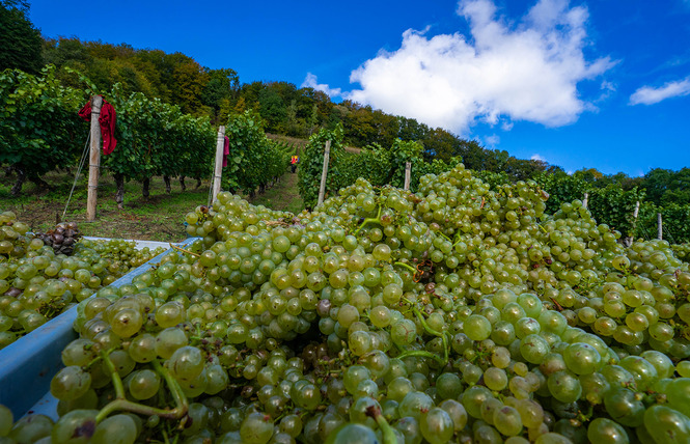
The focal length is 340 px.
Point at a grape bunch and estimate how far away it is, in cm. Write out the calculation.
Location: (61, 238)
Opposite edges: (36, 237), (80, 233)
Size in the image = √((80 − 36)² + (237 − 233)²) = 44 px
Physical size ≈ 9.0 cm
Depth = focal length × physical size / size in the image = 340 × 9.0 / 44 = 69.5 cm
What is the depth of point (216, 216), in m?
0.63
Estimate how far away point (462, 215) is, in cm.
71.3
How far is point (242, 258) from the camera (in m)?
0.55
